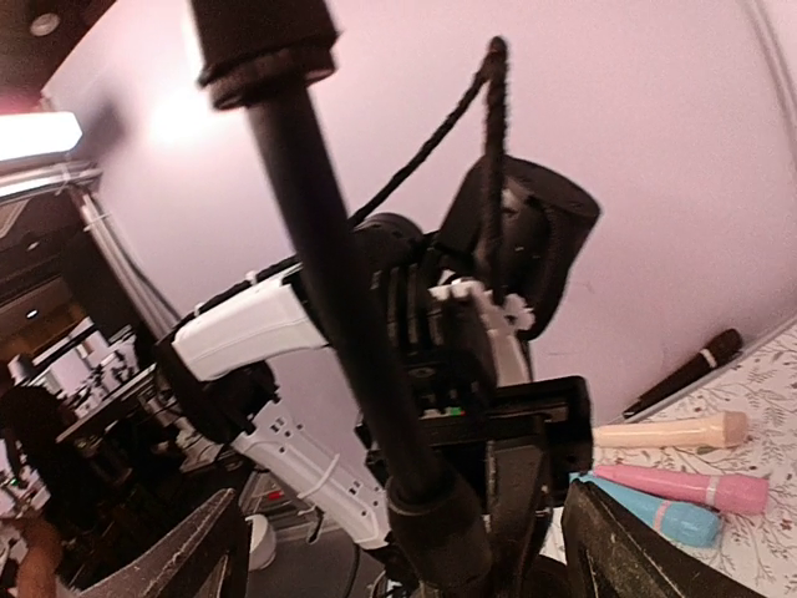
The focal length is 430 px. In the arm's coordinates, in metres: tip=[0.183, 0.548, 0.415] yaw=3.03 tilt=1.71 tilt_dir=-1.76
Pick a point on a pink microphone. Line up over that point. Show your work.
Pink microphone: pixel (735, 492)
Where the gripper would land: (411, 520)
Error right in the image ≈ 0.205 m
Error up in the image ≈ 0.172 m
Image right, in the arm's axes = (cos(yaw), sin(yaw)) = (cos(3.03), sin(3.03)) = (-0.994, 0.111)
Image up, in the arm's axes = (-sin(yaw), cos(yaw)) = (-0.111, -0.994)
Move = error right × image right + error up × image up = 0.205 × (-0.994, 0.111) + 0.172 × (-0.111, -0.994) = (-0.223, -0.148) m
Goal = tip + move = (0.183, 0.548) + (-0.223, -0.148) = (-0.040, 0.400) m
Distance to move = √((-0.223)² + (-0.148)²) = 0.268 m
Lined up before moving (within 0.02 m)? 0.268 ≥ 0.02, so no
